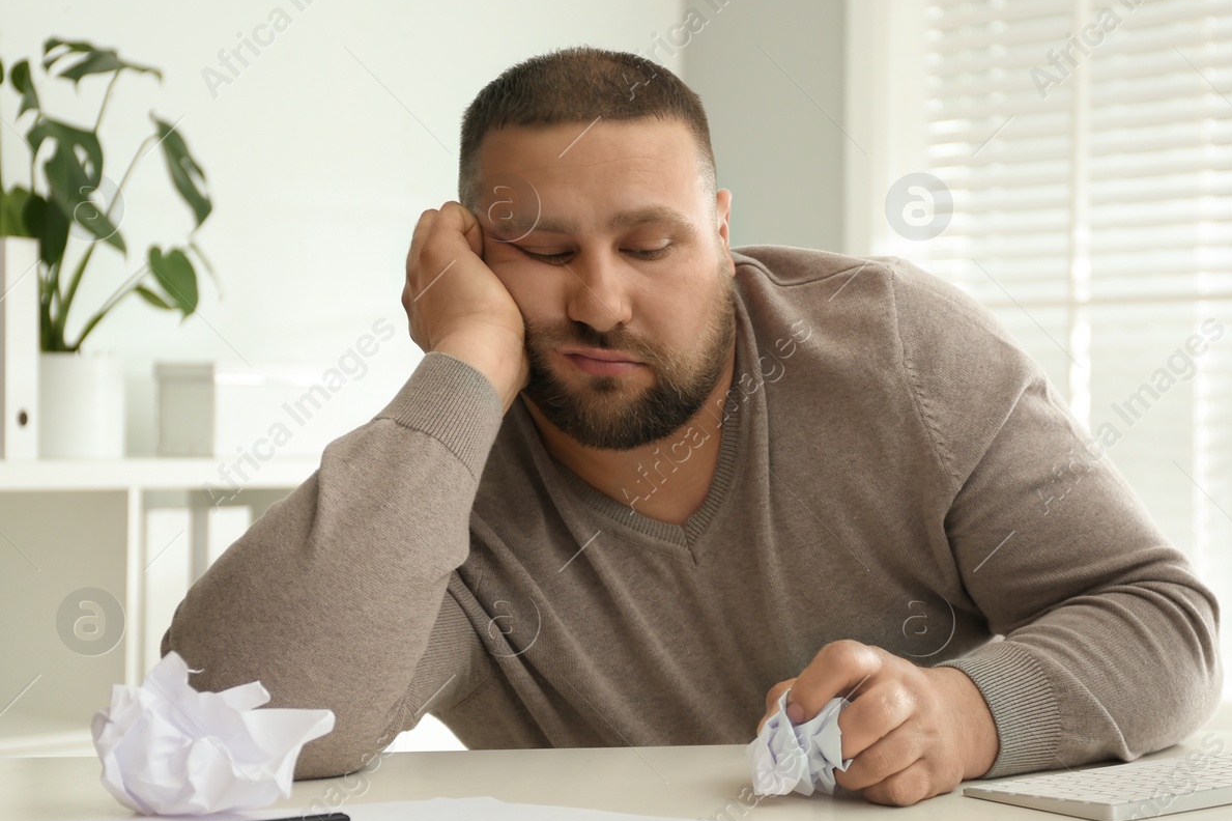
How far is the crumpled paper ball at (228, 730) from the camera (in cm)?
83.4
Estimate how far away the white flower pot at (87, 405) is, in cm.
209.8
